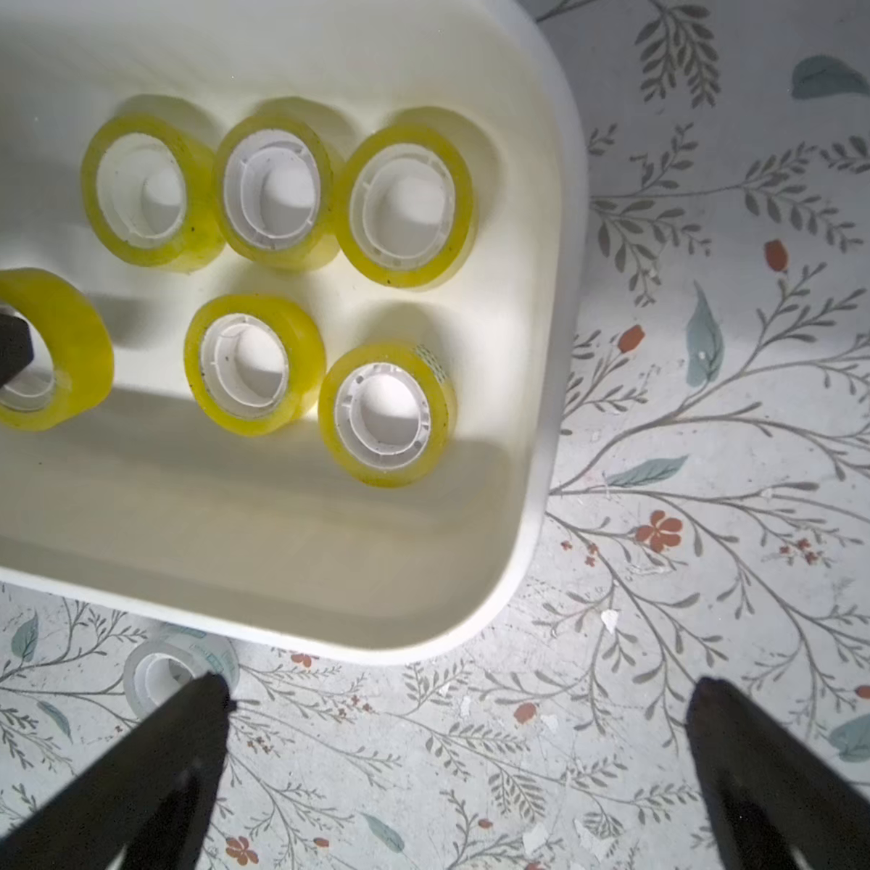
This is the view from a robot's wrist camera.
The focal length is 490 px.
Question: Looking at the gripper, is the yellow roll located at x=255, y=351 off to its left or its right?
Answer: The answer is left.

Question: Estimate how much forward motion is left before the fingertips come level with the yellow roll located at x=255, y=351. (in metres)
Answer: The yellow roll located at x=255, y=351: 0.124 metres.

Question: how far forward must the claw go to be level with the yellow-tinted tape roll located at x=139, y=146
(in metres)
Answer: 0.138 metres ahead.

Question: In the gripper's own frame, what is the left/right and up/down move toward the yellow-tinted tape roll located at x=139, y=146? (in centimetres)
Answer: You'd move 12.1 centimetres to the left and 9.4 centimetres up.

